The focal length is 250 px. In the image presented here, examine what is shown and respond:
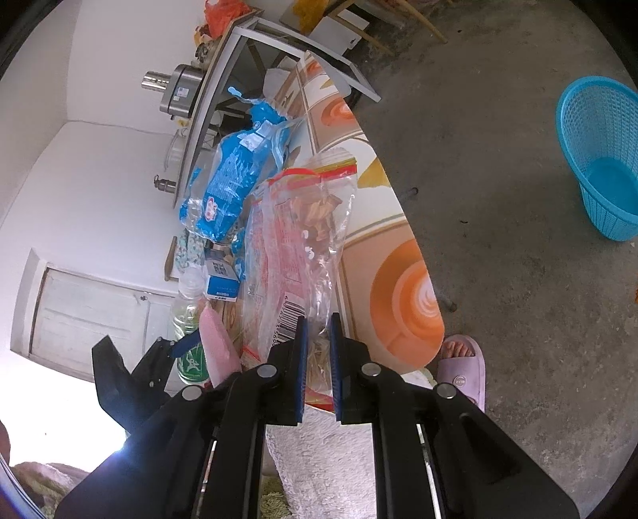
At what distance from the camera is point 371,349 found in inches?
4.29

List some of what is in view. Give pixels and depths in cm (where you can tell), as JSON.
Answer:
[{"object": "clear zip bag", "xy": [295, 247]}, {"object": "blue mesh basket", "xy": [602, 156]}, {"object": "floor", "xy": [518, 279], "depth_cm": 38.4}]

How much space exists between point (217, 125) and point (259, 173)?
185.2 centimetres

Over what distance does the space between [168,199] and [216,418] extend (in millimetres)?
2345

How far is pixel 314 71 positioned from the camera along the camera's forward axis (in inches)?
11.77

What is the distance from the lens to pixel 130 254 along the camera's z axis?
1.564m

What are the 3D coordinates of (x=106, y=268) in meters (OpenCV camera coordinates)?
(-1.651, 0.038, 1.415)

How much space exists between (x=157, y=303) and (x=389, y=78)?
220.4cm

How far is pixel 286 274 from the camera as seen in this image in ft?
0.488

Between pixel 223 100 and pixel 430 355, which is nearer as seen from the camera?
pixel 430 355

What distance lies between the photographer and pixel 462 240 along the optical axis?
52.9cm

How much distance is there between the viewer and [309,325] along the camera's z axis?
130mm

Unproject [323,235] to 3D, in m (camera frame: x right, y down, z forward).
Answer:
(0.005, -0.017, 0.146)

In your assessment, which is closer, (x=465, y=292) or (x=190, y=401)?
(x=190, y=401)

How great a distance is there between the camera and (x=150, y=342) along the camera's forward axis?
1.542 metres

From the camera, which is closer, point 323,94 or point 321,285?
point 321,285

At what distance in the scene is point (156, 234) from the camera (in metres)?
1.732

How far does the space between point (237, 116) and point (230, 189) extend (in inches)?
82.46
